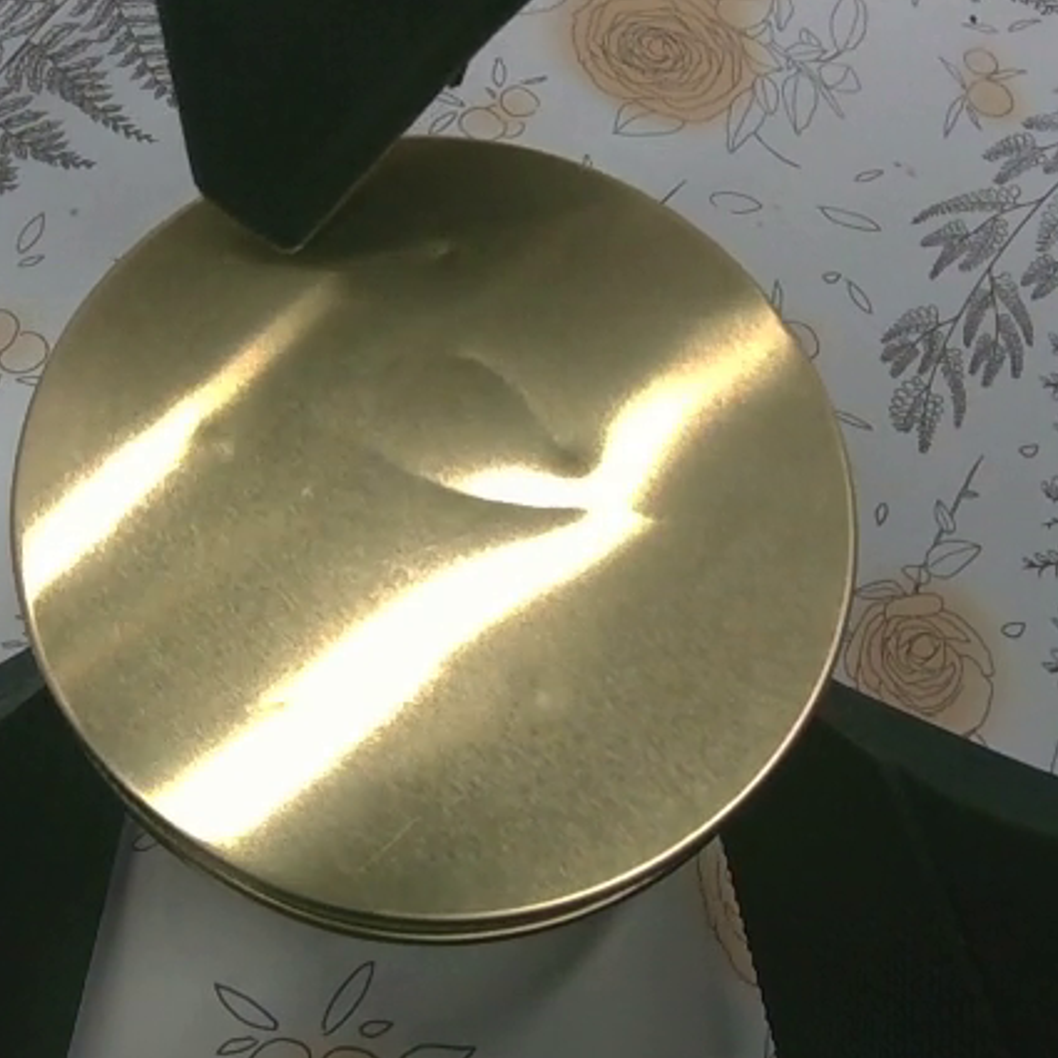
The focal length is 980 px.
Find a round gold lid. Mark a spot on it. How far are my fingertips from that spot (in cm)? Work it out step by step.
Where the fingertips would meet: at (414, 630), depth ≈ 14.9 cm
Round gold lid: at (434, 526), depth ≈ 9.2 cm
Ahead = object depth - fingertip depth = 9.2 - 14.9 = -5.7 cm
Right of the fingertips ≈ 0.2 cm
Down from the fingertips ≈ -1.7 cm
Total distance = sqrt(ahead^2 + right^2 + down^2) = sqrt((-5.7)^2 + 0.2^2 + (-1.7)^2) = 6.0 cm
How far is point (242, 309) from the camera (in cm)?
9.9
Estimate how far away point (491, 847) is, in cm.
8.2
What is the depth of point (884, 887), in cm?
8.5
